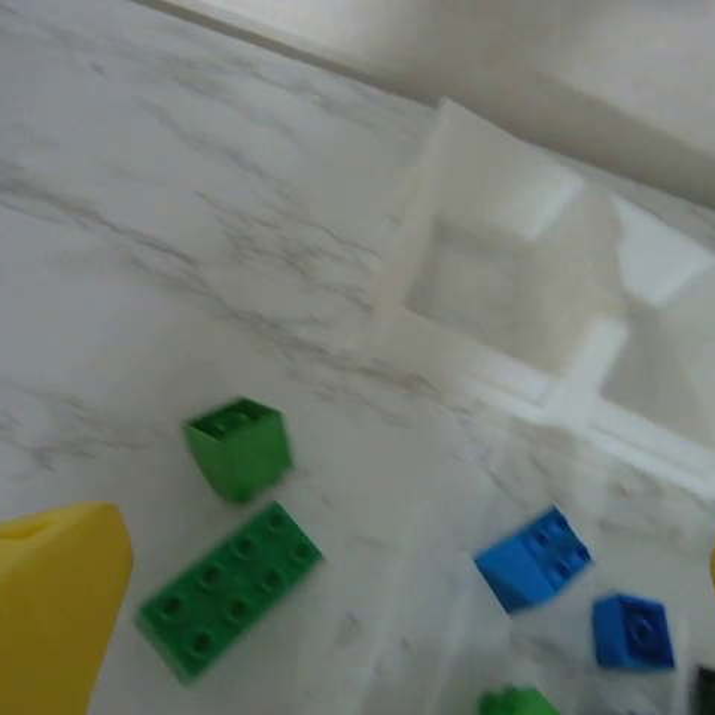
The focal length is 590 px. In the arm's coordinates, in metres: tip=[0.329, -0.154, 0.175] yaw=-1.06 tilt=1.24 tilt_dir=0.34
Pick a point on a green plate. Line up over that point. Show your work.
Green plate: pixel (227, 586)
Going straight down, the gripper lands at: (214, 688)
Offset right in the image ≈ -0.007 m (measured parallel to the ground, though from here the point appears right of the landing spot)
Offset up in the image ≈ 0.029 m
Image right, in the arm's axes = (cos(yaw), sin(yaw)) = (cos(-1.06), sin(-1.06)) = (0.489, -0.872)
Image up, in the arm's axes = (-sin(yaw), cos(yaw)) = (0.872, 0.489)
Move = offset right × image right + offset up × image up = -0.007 × (0.489, -0.872) + 0.029 × (0.872, 0.489) = (0.022, 0.020) m
Target = tip + move = (0.329, -0.154) + (0.022, 0.020) = (0.351, -0.134) m
Distance to move = √(0.022² + 0.020²) = 0.030 m
Already lined up (within 0.02 m)? 0.030 ≥ 0.02, so no
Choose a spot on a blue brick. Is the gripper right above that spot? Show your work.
Blue brick: pixel (534, 557)
Going straight down, the gripper lands at: (214, 688)
Offset right in the image ≈ 0.119 m
Offset up in the image ≈ 0.056 m
Image right, in the arm's axes = (cos(yaw), sin(yaw)) = (cos(-1.06), sin(-1.06)) = (0.489, -0.872)
Image up, in the arm's axes = (-sin(yaw), cos(yaw)) = (0.872, 0.489)
Move = offset right × image right + offset up × image up = 0.119 × (0.489, -0.872) + 0.056 × (0.872, 0.489) = (0.107, -0.076) m
Target = tip + move = (0.329, -0.154) + (0.107, -0.076) = (0.436, -0.230) m
Distance to move = √(0.107² + (-0.076)²) = 0.131 m
Lined up (within 0.02 m)? 0.131 ≥ 0.02, so no
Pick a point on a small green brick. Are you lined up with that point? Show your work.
Small green brick: pixel (239, 444)
Going straight down, the gripper lands at: (214, 688)
Offset right in the image ≈ -0.015 m (measured parallel to the ground, though from here the point appears right of the landing spot)
Offset up in the image ≈ 0.082 m
Image right, in the arm's axes = (cos(yaw), sin(yaw)) = (cos(-1.06), sin(-1.06)) = (0.489, -0.872)
Image up, in the arm's axes = (-sin(yaw), cos(yaw)) = (0.872, 0.489)
Move = offset right × image right + offset up × image up = -0.015 × (0.489, -0.872) + 0.082 × (0.872, 0.489) = (0.064, 0.053) m
Target = tip + move = (0.329, -0.154) + (0.064, 0.053) = (0.393, -0.101) m
Distance to move = √(0.064² + 0.053²) = 0.083 m
Lined up (within 0.02 m)? 0.083 ≥ 0.02, so no
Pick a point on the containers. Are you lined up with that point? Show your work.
Containers: pixel (581, 328)
Going straight down, the gripper lands at: (214, 688)
Offset right in the image ≈ 0.143 m
Offset up in the image ≈ 0.175 m
Image right, in the arm's axes = (cos(yaw), sin(yaw)) = (cos(-1.06), sin(-1.06)) = (0.489, -0.872)
Image up, in the arm's axes = (-sin(yaw), cos(yaw)) = (0.872, 0.489)
Move = offset right × image right + offset up × image up = 0.143 × (0.489, -0.872) + 0.175 × (0.872, 0.489) = (0.223, -0.039) m
Target = tip + move = (0.329, -0.154) + (0.223, -0.039) = (0.552, -0.193) m
Distance to move = √(0.223² + (-0.039)²) = 0.226 m
Lined up (within 0.02 m)? 0.226 ≥ 0.02, so no
